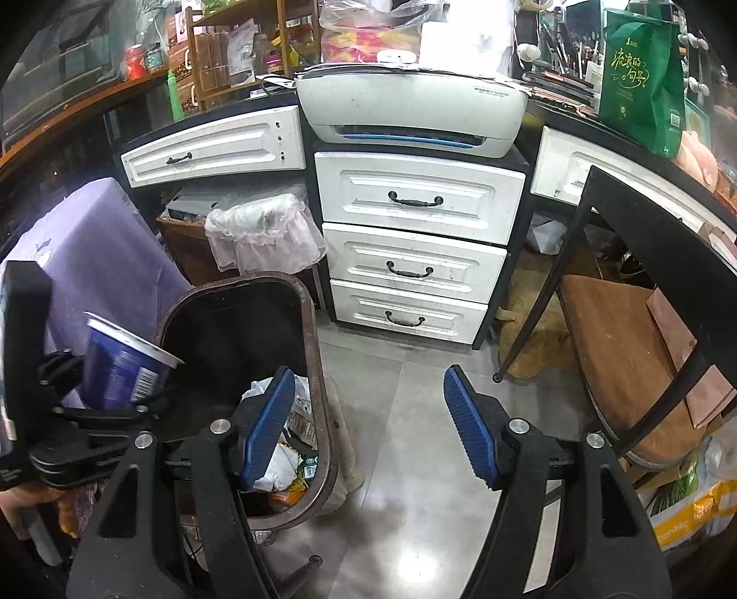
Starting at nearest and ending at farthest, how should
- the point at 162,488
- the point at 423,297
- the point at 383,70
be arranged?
the point at 162,488, the point at 383,70, the point at 423,297

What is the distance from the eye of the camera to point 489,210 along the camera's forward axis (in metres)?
0.514

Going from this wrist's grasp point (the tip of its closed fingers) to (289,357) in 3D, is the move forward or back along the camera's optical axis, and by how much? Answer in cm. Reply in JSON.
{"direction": "forward", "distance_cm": 30.8}

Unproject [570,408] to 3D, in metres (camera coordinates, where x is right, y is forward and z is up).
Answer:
(0.635, 0.677, -0.348)

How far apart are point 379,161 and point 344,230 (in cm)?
19.0

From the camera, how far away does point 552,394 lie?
0.720m

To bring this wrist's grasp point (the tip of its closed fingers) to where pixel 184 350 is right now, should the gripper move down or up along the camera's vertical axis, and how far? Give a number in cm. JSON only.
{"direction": "down", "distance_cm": 3.5}

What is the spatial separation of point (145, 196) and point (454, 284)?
3.974ft

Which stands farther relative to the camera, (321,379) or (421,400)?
(421,400)

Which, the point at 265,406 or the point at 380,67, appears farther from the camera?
the point at 380,67

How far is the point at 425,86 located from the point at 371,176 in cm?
22.5

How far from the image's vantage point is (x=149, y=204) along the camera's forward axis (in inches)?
34.05

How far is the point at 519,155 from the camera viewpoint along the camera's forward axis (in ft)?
1.491

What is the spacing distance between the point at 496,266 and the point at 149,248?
2.216 ft

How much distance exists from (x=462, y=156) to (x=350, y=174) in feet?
0.745

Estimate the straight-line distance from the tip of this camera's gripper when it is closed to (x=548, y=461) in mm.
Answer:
88

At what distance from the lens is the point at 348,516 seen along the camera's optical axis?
0.536 m

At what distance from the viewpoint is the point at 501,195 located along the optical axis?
48.1 centimetres

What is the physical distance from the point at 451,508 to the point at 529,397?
0.407m

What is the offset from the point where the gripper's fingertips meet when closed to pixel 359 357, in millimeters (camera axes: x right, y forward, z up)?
(-30, 735, -148)

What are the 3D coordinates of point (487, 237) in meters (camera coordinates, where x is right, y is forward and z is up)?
(0.251, 0.557, 0.128)

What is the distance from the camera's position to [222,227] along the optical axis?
68.3cm

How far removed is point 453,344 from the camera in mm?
881

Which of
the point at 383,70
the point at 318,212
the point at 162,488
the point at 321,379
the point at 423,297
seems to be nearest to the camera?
the point at 162,488

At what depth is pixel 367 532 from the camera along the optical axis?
19.86 inches

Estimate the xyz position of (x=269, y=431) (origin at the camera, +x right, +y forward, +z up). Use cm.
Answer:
(-3.2, 8.1, -4.3)

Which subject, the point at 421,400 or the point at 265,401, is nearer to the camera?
the point at 265,401
